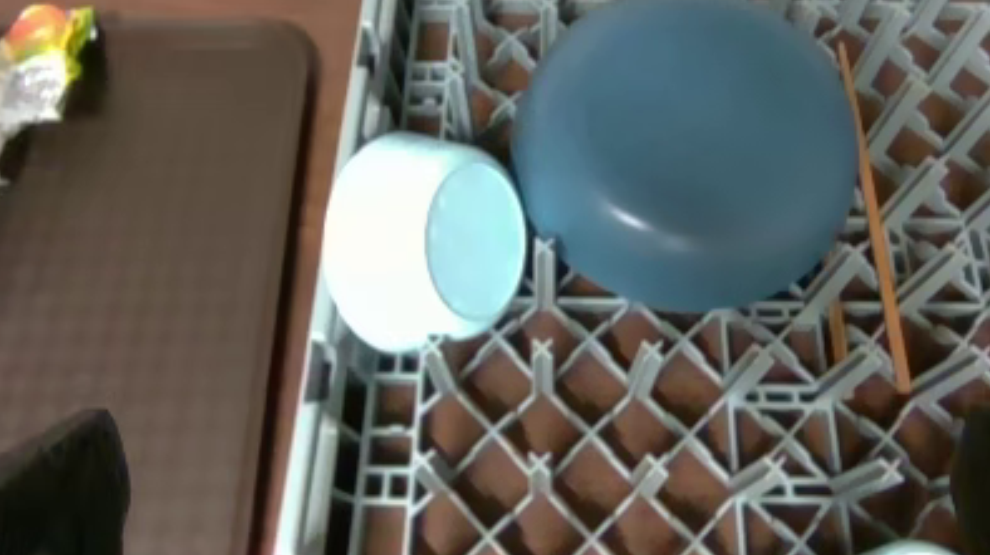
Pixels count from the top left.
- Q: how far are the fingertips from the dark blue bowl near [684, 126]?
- Looks like 0.353 metres.
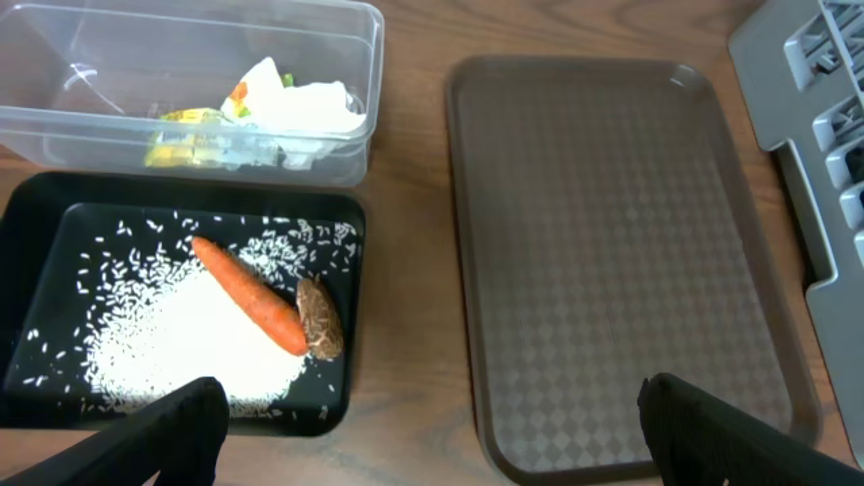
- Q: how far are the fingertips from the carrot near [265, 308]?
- Looks like 0.279 metres.
